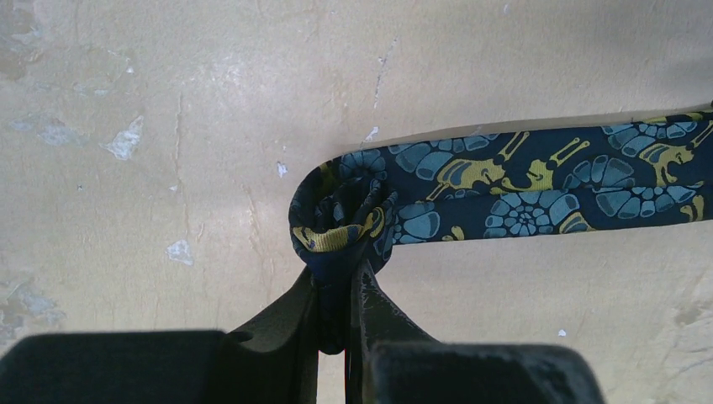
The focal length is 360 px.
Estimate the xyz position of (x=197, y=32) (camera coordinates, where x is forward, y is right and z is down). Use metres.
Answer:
(0.176, -0.081, -0.085)

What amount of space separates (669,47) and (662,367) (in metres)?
0.213

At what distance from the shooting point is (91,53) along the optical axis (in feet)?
0.591

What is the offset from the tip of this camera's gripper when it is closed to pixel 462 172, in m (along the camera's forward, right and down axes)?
(0.043, 0.061, -0.043)

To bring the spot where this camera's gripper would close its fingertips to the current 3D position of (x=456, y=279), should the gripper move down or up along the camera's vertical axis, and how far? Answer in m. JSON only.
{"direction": "down", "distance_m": 0.021}

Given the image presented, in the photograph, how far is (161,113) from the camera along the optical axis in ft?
0.624

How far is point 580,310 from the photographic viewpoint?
9.18 inches

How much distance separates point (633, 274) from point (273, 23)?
0.254 meters

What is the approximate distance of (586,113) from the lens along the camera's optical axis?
0.616 feet

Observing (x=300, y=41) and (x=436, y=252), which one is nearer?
(x=300, y=41)

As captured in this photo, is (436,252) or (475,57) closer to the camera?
(475,57)

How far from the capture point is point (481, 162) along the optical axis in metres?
0.190

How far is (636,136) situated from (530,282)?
100 mm

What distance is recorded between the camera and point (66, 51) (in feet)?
0.590

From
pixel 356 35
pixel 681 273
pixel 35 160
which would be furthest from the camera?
pixel 681 273

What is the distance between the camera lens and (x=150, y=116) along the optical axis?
0.191m

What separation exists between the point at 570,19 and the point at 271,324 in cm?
19.1

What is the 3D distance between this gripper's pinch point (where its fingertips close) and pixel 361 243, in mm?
23

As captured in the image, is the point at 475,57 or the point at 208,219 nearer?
the point at 475,57

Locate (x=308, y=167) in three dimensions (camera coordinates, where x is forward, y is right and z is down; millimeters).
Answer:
(200, -29, -21)

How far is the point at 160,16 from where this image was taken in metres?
0.174

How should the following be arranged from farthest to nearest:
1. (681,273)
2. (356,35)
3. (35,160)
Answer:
(681,273)
(35,160)
(356,35)

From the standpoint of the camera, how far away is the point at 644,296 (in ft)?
0.751

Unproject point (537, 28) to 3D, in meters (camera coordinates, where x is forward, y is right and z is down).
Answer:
(0.174, 0.085, -0.086)

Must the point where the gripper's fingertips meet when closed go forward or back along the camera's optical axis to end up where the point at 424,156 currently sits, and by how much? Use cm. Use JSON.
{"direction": "forward", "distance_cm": 4.2}

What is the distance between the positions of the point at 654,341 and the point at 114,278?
359mm

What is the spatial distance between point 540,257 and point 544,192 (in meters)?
0.046
